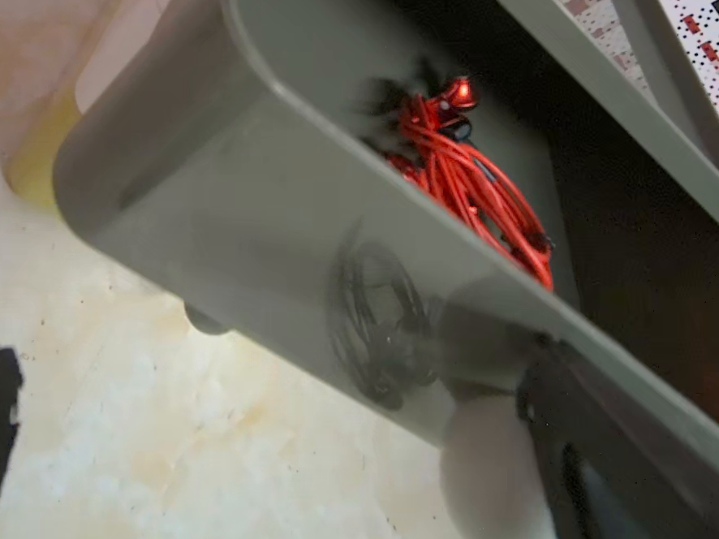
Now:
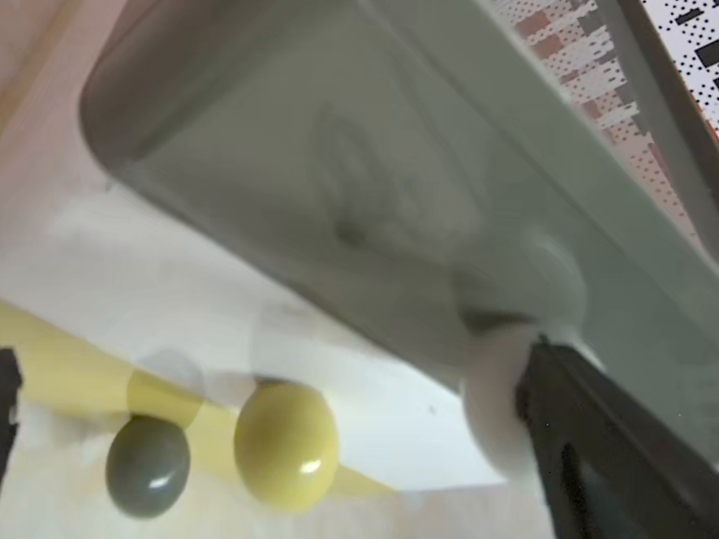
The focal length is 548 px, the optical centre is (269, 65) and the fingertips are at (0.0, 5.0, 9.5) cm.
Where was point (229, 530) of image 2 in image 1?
[280, 376]
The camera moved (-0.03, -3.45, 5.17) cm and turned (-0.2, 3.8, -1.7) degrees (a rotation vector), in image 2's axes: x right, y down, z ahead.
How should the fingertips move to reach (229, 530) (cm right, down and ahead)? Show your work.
Same point in image 1: (280, 376)
Lens distortion: small
Without the rotation = (280, 376) rotated by (0.2, -3.8, 1.7) degrees = (234, 374)
Shift in y = 374 - 530 = -156 px
Pixels from centre = 374 - 65 = 309 px
Depth = (focal length · move down - pixels from centre · move ahead) / shift = (548 · (-3.45) - 309 · 5.17) / (-156) = (-1890.6 - 1597.53) / (-156) = -3488.13 / (-156) = 22.4 cm
Right of the camera ≈ -1.7 cm
Down from the camera ≈ 17.8 cm
From the fingertips = (right, down, depth) - fingertips = (-1.7, 17.8, 22.4) - (0.0, 5.0, 9.5) = (-1.7, 12.8, 12.9) cm
Would the fingertips close on that exact spot? no
